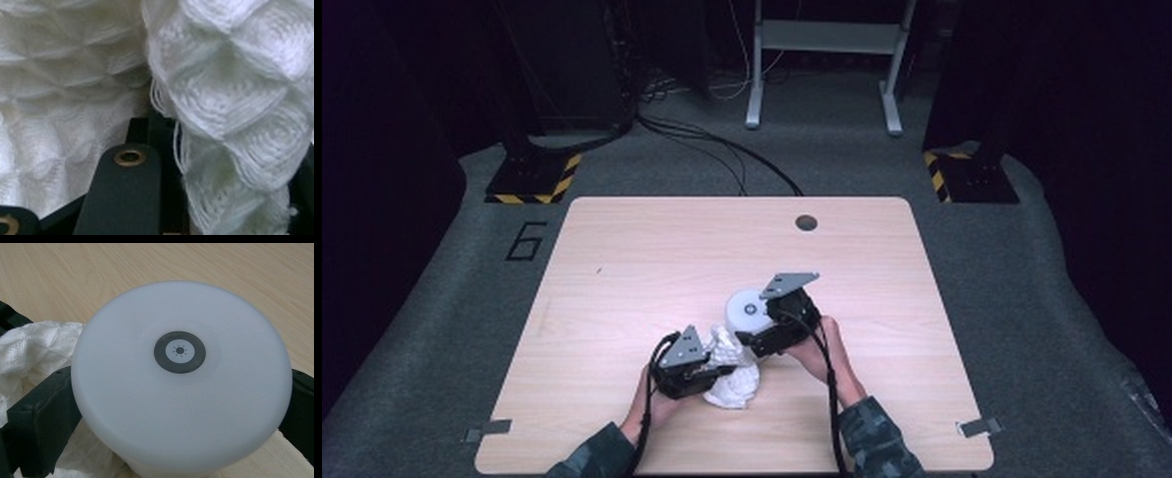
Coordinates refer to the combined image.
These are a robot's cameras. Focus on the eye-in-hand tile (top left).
- the surface at 2,143 farther than the surface at 164,12 by: 5 centimetres
- camera-to-surface at 102,193 distance: 7 centimetres
- depth reading for the cloth at pixel 226,46: 6 centimetres
- camera depth of the surface at 292,118: 6 centimetres
- farther object (the surface at 228,69 | the surface at 0,123): The surface at 0,123
- sensor-to-surface at 137,104 distance: 11 centimetres
